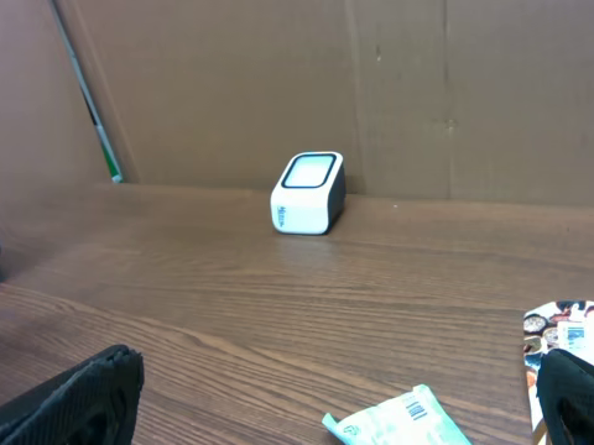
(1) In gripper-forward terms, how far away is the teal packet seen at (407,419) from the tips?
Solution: Around 11.6 centimetres forward.
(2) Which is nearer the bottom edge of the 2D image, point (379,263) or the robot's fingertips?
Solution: The robot's fingertips are nearer the bottom of the 2D image than point (379,263).
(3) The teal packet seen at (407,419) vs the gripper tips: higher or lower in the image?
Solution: The teal packet seen at (407,419) is lower in the image.
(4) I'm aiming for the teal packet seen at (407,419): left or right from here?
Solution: That's right.
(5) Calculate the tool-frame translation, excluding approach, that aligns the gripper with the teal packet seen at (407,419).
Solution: Go 3.9 centimetres right and 16.0 centimetres down.
